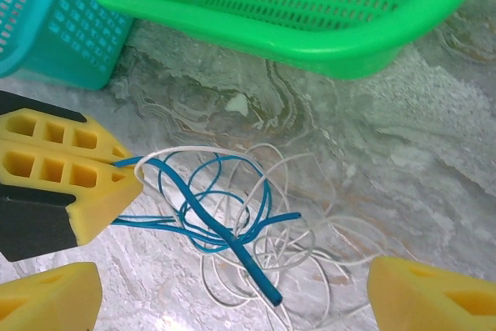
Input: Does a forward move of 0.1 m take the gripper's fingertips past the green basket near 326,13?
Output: No
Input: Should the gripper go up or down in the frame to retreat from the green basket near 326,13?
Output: Down
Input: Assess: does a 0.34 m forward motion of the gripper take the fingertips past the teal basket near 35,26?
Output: Yes
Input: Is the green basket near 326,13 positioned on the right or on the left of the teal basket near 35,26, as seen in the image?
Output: Right
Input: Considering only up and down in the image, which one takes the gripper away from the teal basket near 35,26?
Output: Down
